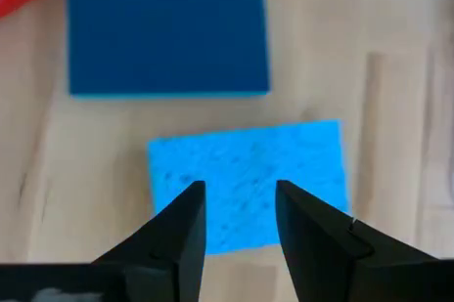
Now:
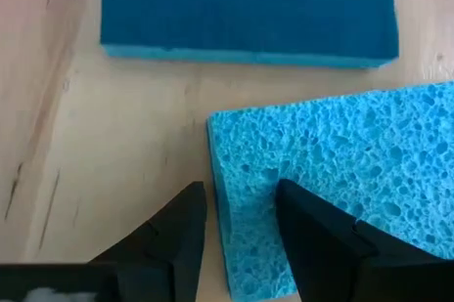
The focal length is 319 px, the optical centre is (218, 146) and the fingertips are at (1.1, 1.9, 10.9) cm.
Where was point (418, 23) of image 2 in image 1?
[293, 64]
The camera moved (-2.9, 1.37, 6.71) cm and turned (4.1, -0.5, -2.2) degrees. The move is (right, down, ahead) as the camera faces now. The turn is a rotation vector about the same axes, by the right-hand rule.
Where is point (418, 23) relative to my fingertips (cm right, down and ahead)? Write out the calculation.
Same point in image 1: (293, 64)
Lens distortion: small
Without the rotation = (293, 64) rotated by (-4.1, 0.5, 2.2) degrees = (297, 91)
Disparity in x = 297 - 418 = -121 px
Pixels from centre = 297 - 218 = 79 px
Depth = (focal length * move right - pixels from centre * move ahead) / disparity = (319 * (-2.9) - 79 * 6.71) / (-121) = (-925.1 - 530.09) / (-121) = -1455.19 / (-121) = 12.0 cm
Right of the camera = (x - centre x) * depth / focal length = (418 - 218) * 12.0 / 319 = 7.5 cm
Down from the camera = (y - centre y) * depth / focal length = (23 - 146) * 12.0 / 319 = -4.6 cm
Offset = (right, down, depth) - fingertips = (7.5, -4.6, 12.0) - (1.1, 1.9, 10.9) = (6.4, -6.5, 1.1) cm
Would closing now pinch that exact spot? no
